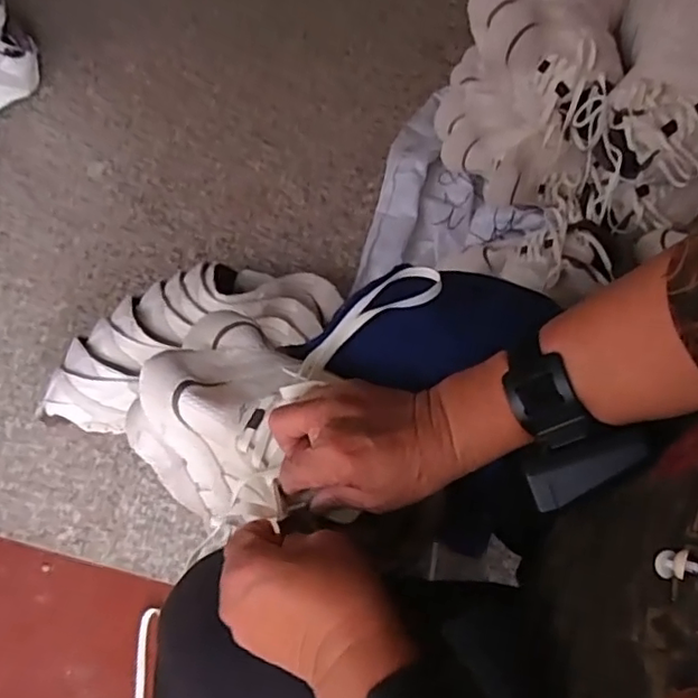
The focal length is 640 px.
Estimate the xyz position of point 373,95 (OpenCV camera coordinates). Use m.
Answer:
(0.053, -0.450, 1.188)

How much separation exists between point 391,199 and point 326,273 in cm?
15.5

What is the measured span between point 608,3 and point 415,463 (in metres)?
0.82

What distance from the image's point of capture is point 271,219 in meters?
1.10

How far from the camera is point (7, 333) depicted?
105.0 centimetres

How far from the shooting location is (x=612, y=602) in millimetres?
283

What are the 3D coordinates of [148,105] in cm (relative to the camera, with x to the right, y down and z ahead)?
(-35.5, -43.6, 124.6)

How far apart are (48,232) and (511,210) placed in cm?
75.6

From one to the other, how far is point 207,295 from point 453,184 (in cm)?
44.1

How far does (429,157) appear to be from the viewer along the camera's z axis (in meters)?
1.08

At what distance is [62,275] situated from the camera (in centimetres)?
108.7

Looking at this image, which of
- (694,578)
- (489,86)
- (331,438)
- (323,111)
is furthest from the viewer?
(323,111)

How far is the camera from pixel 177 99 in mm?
1255

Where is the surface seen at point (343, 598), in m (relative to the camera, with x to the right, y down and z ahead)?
(-0.001, 0.128, 0.319)

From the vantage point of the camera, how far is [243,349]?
499mm

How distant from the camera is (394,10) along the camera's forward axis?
126.9 cm

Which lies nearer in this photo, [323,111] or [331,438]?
[331,438]

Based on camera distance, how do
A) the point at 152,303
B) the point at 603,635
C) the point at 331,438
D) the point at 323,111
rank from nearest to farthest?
the point at 603,635
the point at 331,438
the point at 152,303
the point at 323,111

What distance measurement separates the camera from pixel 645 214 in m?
0.89

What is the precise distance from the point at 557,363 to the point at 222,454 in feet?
0.78

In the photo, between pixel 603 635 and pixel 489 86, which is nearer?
pixel 603 635

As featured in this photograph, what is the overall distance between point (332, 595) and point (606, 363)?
0.19 metres
